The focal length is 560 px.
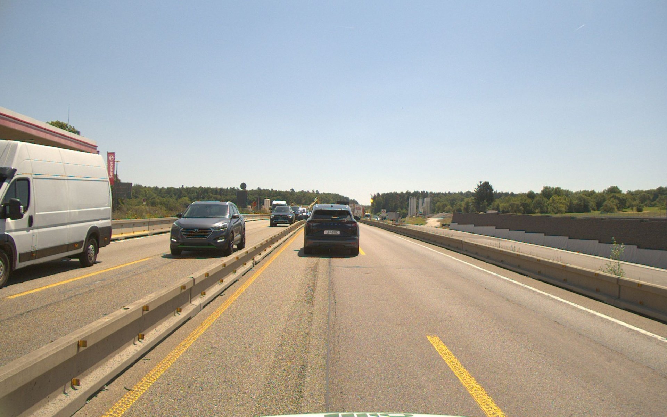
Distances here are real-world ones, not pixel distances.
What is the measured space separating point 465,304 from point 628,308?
297cm

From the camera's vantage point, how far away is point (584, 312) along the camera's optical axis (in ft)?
29.6

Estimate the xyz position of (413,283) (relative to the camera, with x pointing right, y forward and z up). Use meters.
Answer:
(1.55, 11.60, -1.55)

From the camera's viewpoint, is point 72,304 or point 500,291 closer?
point 72,304

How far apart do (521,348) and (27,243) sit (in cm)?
919

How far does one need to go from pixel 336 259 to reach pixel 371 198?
53.5 metres

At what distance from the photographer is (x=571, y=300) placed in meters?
10.1

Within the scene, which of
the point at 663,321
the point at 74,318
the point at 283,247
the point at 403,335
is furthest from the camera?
the point at 283,247

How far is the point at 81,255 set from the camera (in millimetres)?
14110

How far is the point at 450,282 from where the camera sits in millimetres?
11776

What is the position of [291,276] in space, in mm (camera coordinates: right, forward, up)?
(-1067, 12521, -1507)

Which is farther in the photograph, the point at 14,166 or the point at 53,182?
the point at 53,182

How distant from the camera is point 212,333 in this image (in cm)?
671

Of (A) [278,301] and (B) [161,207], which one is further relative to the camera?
(B) [161,207]

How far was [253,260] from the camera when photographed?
1451 centimetres

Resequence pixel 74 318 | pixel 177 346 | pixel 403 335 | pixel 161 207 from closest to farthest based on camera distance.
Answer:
pixel 177 346 → pixel 403 335 → pixel 74 318 → pixel 161 207

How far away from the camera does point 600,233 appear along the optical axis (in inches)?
3029

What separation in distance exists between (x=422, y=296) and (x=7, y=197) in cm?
864

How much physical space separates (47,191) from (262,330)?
7.19 metres

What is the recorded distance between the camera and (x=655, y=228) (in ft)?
209

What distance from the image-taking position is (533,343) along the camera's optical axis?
6639 millimetres

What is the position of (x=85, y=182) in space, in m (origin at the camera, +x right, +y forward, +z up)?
(-6.15, 13.64, 0.52)

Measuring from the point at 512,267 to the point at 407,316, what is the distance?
8.76 metres
